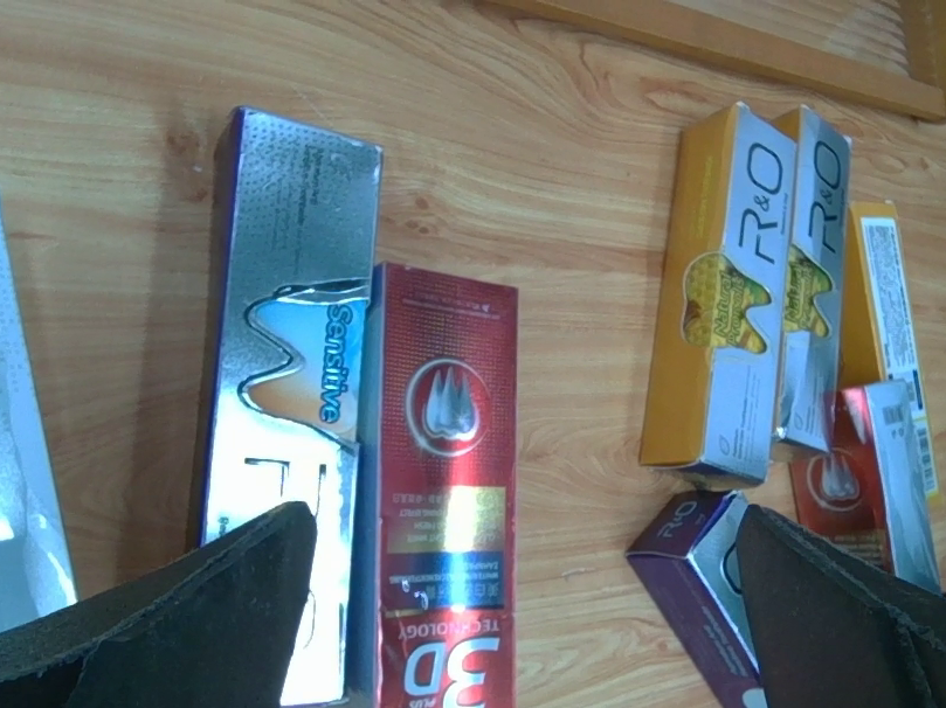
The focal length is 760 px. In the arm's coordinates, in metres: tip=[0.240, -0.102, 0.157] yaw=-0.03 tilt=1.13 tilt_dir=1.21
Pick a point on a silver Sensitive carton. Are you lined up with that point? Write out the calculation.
Silver Sensitive carton: pixel (283, 352)
Where the gripper would land if lowered vertically: (329, 530)
Gap right in the picture: about -0.019 m
Gap up in the picture: about 0.054 m
Picture right, in the arm's axes = (cos(yaw), sin(yaw)) = (cos(-0.03), sin(-0.03)) = (1.000, -0.030)
Picture up, in the arm's axes = (-sin(yaw), cos(yaw)) = (0.030, 1.000)
Move = gap right * picture right + gap up * picture up = -0.019 * (1.000, -0.030) + 0.054 * (0.030, 1.000) = (-0.017, 0.055) m
Target = tip + move = (0.240, -0.102) + (-0.017, 0.055) = (0.223, -0.047) m
Length of the move = sqrt((-0.017)^2 + 0.055^2) = 0.058 m
Lined up (within 0.02 m)? 0.058 >= 0.02, so no
